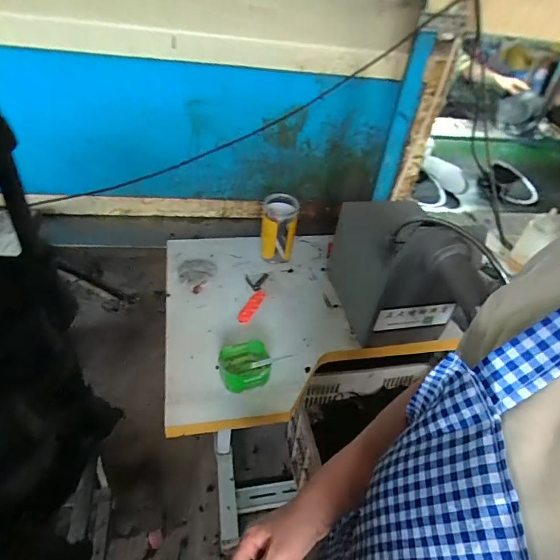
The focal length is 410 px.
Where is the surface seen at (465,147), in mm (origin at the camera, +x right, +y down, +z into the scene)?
(1024, -735, 2240)

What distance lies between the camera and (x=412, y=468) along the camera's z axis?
245 mm

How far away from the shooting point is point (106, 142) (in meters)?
1.411

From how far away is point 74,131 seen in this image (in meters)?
1.375

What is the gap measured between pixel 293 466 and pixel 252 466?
0.151 metres

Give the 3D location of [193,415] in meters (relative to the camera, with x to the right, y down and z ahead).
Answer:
(-0.159, 0.250, 0.747)

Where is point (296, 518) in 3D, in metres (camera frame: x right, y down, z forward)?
(0.018, 0.251, 0.426)

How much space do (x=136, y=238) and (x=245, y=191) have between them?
0.382 meters

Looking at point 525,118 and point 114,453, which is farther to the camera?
point 525,118

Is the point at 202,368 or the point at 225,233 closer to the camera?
the point at 202,368

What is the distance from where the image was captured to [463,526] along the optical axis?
20.2 centimetres

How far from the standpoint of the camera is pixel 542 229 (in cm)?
110.4

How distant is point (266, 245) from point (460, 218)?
85.7 centimetres

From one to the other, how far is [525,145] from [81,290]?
2.643 meters

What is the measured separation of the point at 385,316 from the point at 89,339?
150.0 cm

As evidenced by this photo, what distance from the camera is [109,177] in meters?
1.526

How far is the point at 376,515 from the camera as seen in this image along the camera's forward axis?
256 mm

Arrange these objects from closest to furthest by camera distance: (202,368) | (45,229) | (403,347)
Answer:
(202,368), (403,347), (45,229)

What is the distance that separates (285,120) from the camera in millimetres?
1043

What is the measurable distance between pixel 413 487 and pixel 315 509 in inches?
9.29

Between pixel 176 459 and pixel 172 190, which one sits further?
pixel 176 459

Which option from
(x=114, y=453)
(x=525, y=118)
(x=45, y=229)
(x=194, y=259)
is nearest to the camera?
(x=194, y=259)

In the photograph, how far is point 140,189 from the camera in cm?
124.9
